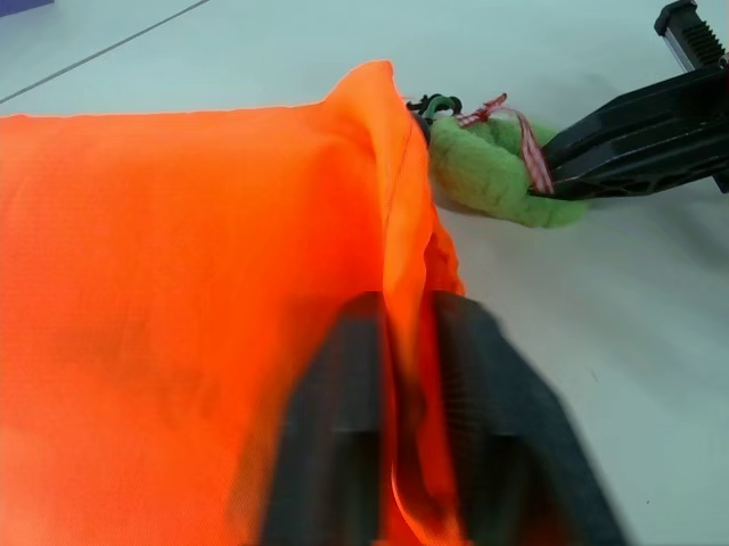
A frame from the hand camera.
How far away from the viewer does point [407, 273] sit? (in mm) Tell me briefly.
Relative to the camera, point [407, 273] sits at a depth of 87 millimeters.
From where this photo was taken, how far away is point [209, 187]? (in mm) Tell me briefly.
Point [209, 187] has a depth from the camera of 111 millimeters.
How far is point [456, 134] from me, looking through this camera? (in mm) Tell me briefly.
Point [456, 134] lies at roughly 167 millimeters from the camera.
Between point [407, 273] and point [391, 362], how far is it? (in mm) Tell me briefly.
Point [407, 273] lies at a distance from point [391, 362] of about 18 millimeters.
